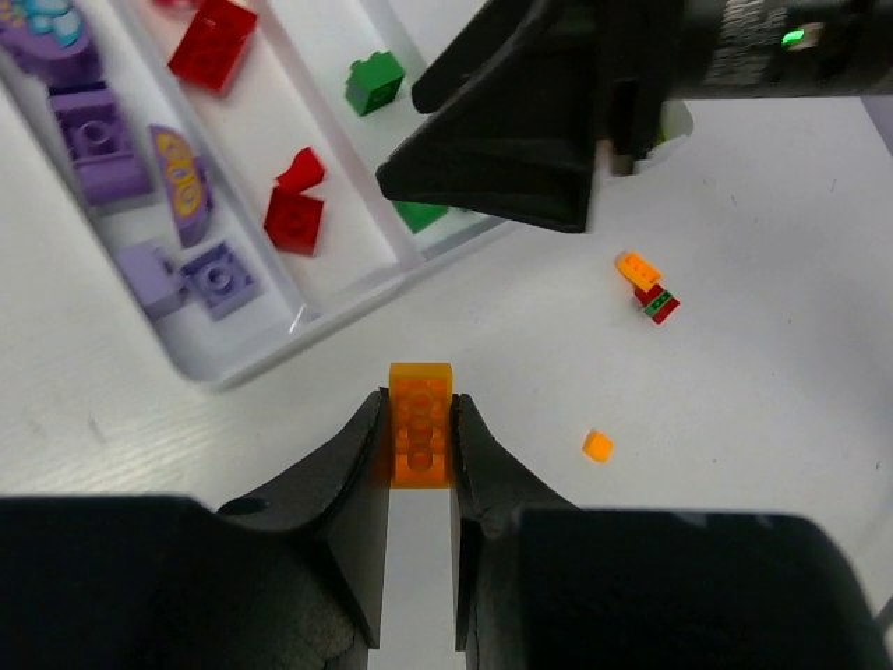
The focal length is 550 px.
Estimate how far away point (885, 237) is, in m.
0.578
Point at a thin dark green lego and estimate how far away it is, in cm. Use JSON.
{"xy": [377, 77], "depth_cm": 35.8}
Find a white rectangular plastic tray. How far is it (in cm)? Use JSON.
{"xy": [309, 42], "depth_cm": 38.1}
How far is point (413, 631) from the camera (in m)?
0.329
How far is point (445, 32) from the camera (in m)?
0.424
